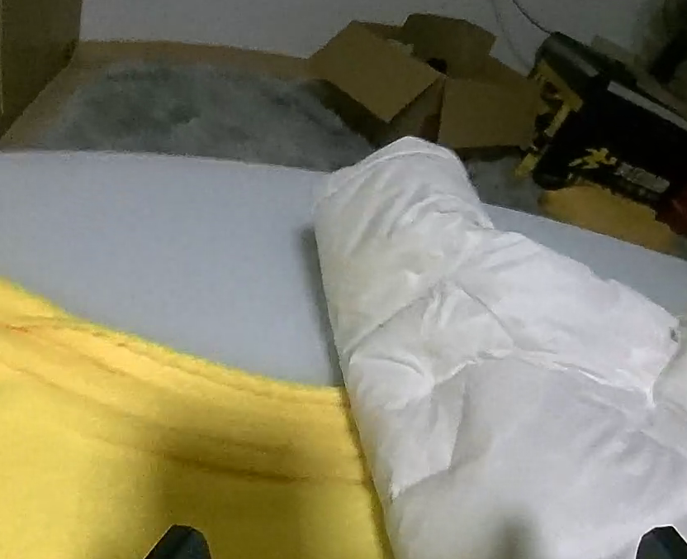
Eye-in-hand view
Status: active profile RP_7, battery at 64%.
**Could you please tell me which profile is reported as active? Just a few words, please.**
Profile RP_7

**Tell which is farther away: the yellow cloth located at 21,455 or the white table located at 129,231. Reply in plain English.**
In terms of distance to the camera, between the yellow cloth located at 21,455 and the white table located at 129,231 the larger belongs to the white table.

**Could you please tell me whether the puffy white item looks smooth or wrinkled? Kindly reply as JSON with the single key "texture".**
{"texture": "wrinkled"}

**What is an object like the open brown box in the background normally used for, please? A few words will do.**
Packing, storing or shipping things

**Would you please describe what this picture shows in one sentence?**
A yellow cloth and a puffy, quilted white item lie on a pale tabletop, with an open cardboard box and a black and yellow object in the background.

